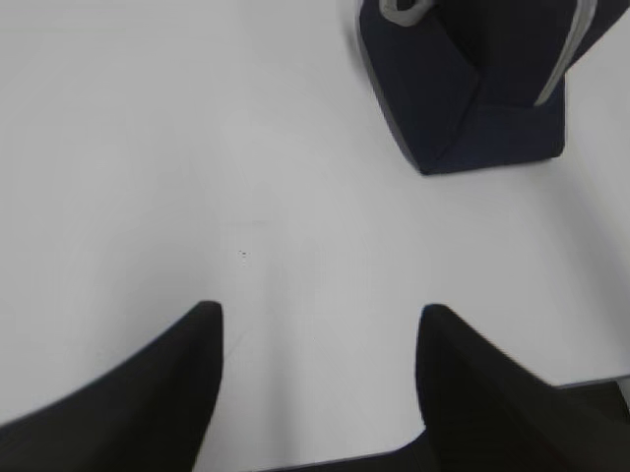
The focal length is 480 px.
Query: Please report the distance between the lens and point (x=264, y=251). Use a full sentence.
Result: The distance between the lens and point (x=264, y=251) is 16.0 in.
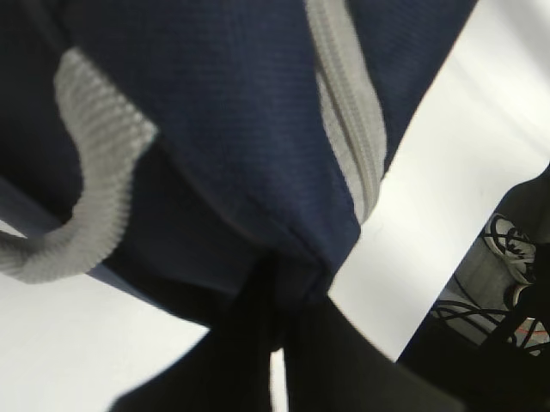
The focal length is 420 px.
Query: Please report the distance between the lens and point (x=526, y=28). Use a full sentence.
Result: The distance between the lens and point (x=526, y=28) is 17.7 in.
